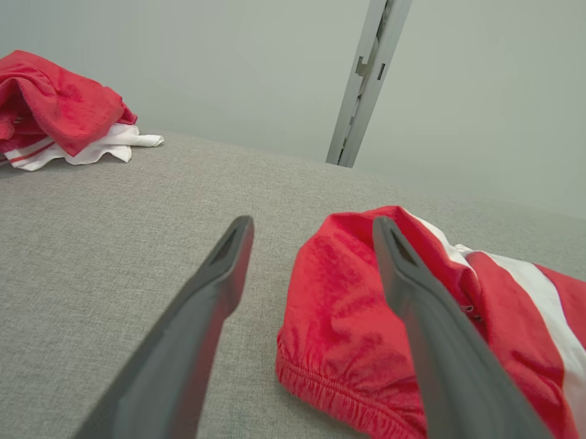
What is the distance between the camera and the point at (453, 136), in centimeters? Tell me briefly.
In camera coordinates, the point at (453, 136) has a depth of 72.6 cm.

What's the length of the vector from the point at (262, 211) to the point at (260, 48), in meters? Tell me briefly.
The point at (262, 211) and the point at (260, 48) are 0.465 m apart.

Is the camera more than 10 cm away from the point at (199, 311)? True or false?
false

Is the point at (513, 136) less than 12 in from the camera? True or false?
false

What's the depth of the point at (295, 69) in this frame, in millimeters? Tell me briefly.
From where the picture was taken, the point at (295, 69) is about 633 mm away.

